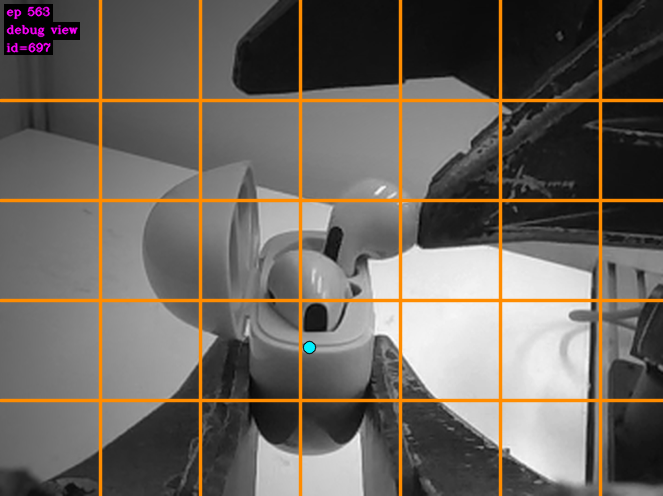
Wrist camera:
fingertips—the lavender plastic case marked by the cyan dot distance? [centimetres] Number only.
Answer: 4.0
